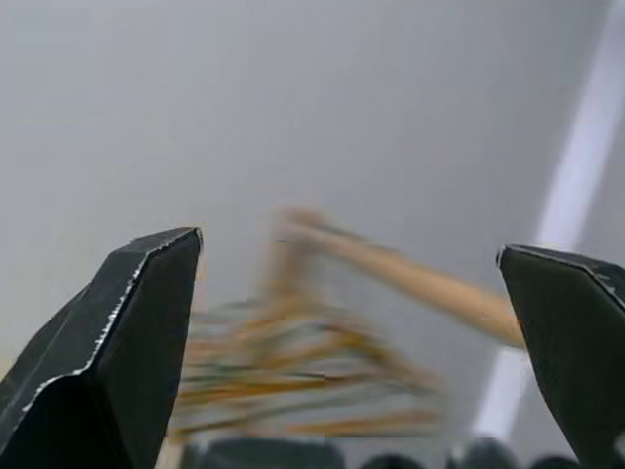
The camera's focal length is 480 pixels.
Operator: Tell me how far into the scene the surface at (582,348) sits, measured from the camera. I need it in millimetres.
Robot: approx. 76 millimetres
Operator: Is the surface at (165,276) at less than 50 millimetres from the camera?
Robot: nope
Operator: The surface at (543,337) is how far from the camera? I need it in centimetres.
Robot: approx. 8.8 centimetres
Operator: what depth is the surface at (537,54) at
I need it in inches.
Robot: approx. 32.3 inches
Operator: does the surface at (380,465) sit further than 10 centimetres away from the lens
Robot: nope
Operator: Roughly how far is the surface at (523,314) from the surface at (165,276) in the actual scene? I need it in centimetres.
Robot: approx. 7.0 centimetres
